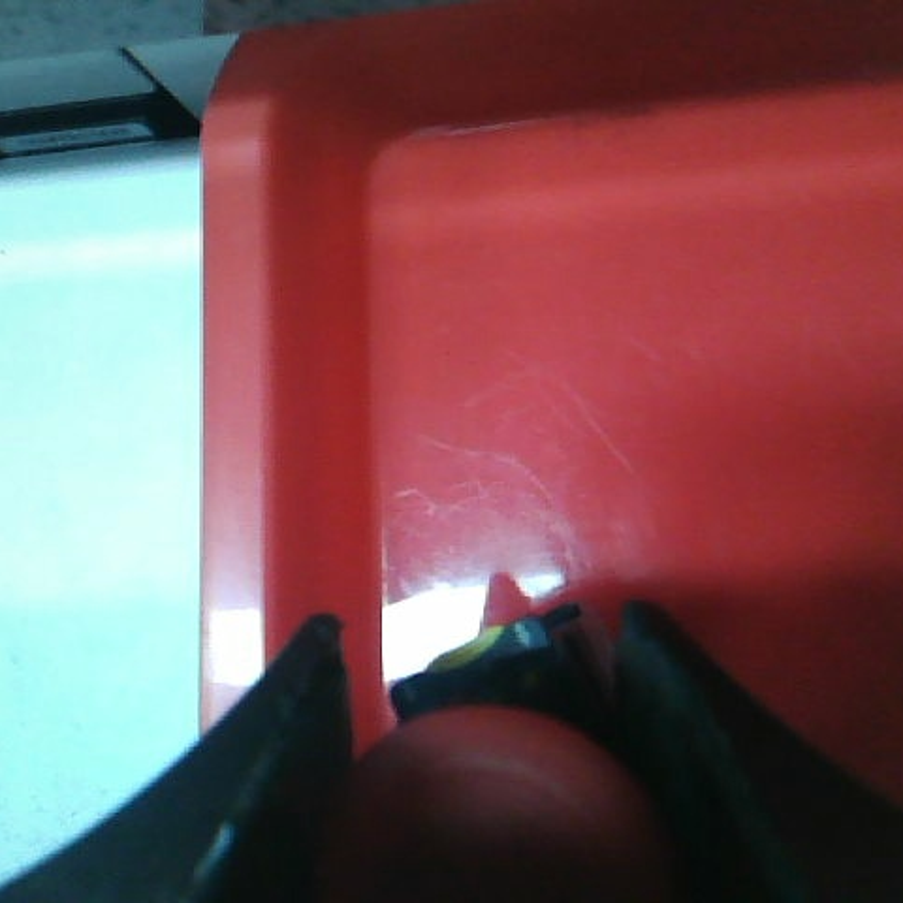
<question>If the camera wanted to lean toward the red tray @ (725, 379), which way would it lean, left or right?</question>
<answer>right</answer>
<question>To tow the red tray @ (725, 379) toward the nearer side edge of the picture, do you pull it left?</question>
<answer>no</answer>
